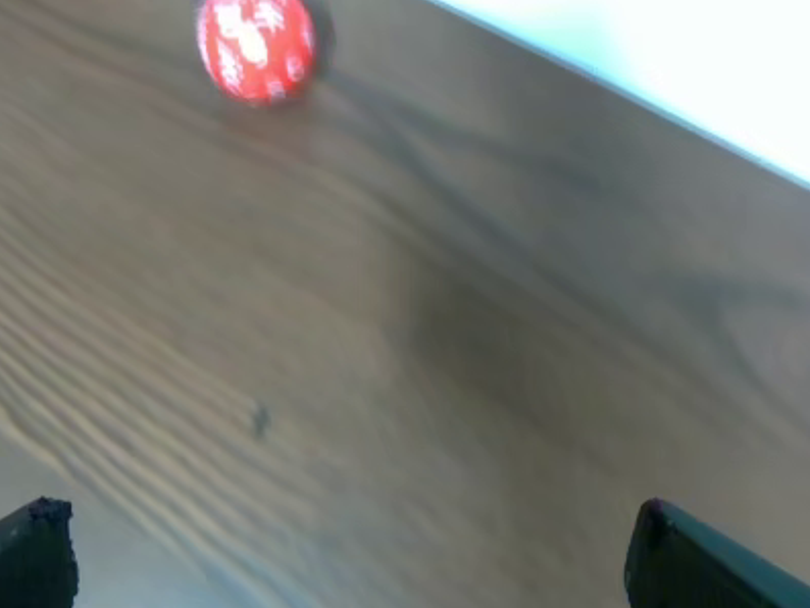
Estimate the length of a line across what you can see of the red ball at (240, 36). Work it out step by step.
Real size ≈ 6.6 cm
Edges: (198, 36), (315, 36)
Size in pixels = 315 − 198 = 117 px
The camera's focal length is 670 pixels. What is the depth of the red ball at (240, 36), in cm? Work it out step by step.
Distance from the camera = focal length × real size / size in pixels = 670 × 6.6 / 117 = 37.8 cm
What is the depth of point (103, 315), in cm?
35.2
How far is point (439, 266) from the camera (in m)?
0.362
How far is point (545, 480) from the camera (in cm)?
32.4
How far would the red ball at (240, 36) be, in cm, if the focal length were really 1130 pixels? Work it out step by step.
Distance from the camera = focal length × real size / size in pixels = 1130 × 6.6 / 117 = 63.7 cm
